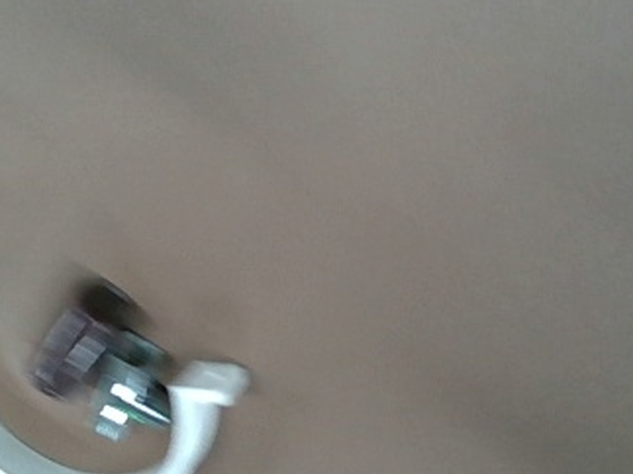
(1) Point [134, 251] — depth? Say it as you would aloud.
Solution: Thirty-six centimetres.
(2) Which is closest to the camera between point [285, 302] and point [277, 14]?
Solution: Point [277, 14].
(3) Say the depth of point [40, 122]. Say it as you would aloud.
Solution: Thirty-four centimetres.
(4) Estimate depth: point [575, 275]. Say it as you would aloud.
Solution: Thirty-one centimetres.
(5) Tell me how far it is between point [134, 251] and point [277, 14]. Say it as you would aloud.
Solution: Thirteen centimetres.
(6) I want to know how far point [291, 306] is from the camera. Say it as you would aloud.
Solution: Thirty-five centimetres.
